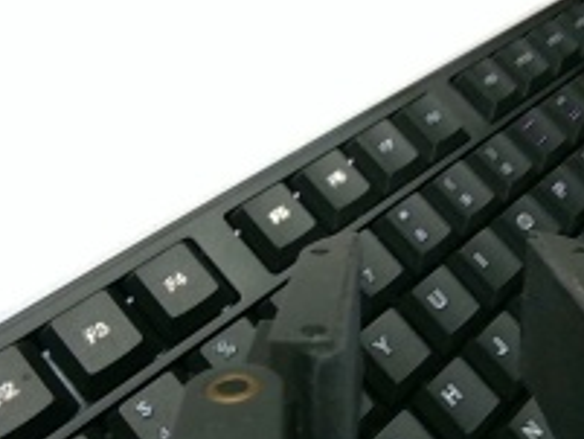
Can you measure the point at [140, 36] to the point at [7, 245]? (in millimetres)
Approximately 79 millimetres.

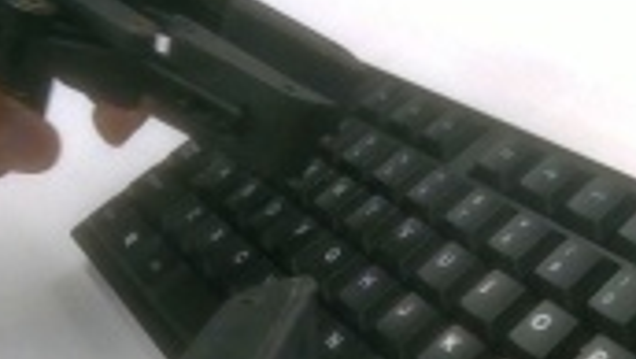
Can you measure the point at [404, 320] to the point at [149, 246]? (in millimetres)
Approximately 115 millimetres.

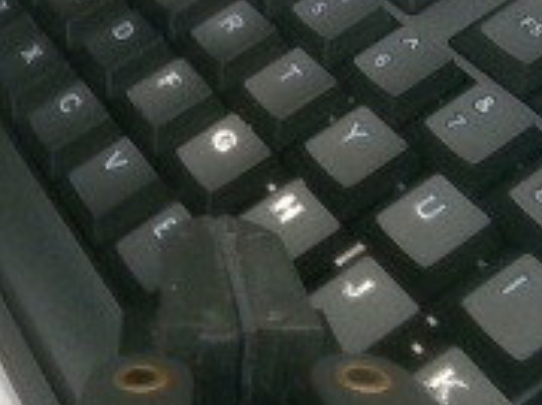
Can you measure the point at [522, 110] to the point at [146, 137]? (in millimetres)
Approximately 68 millimetres.

